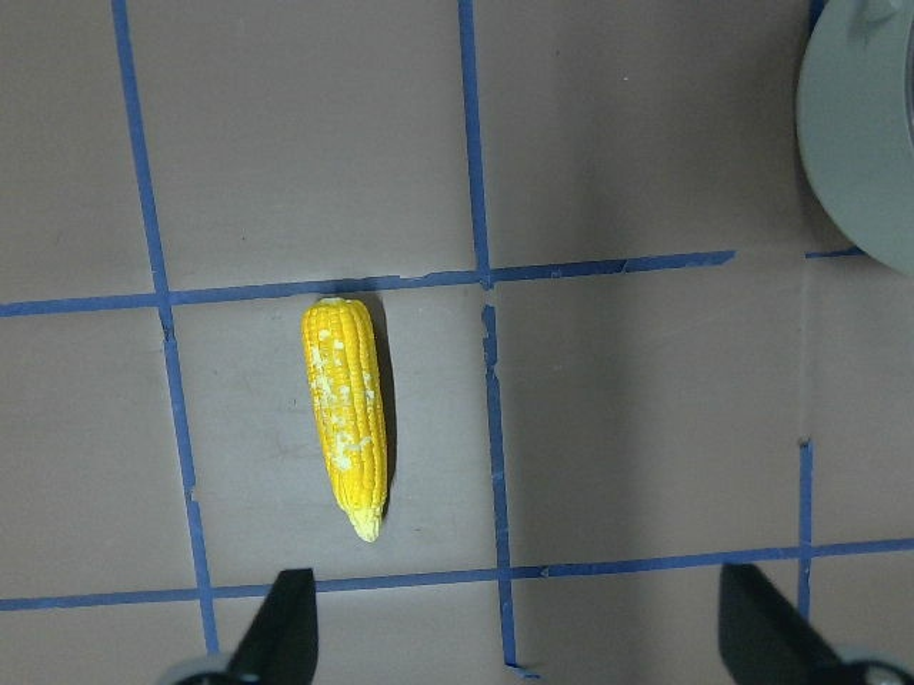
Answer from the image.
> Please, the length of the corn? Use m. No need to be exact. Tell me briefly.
Looks like 0.18 m.
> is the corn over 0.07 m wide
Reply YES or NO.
NO
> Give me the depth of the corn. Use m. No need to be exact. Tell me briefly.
The corn sits about 0.44 m away.
